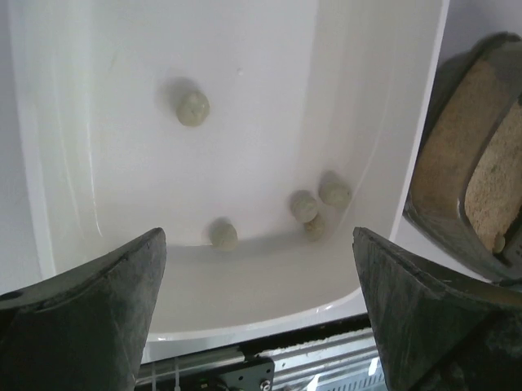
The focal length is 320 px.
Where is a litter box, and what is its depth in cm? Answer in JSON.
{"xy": [316, 87], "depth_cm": 35.6}
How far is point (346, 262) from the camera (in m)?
0.371
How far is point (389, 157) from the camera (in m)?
0.341
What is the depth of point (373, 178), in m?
0.361
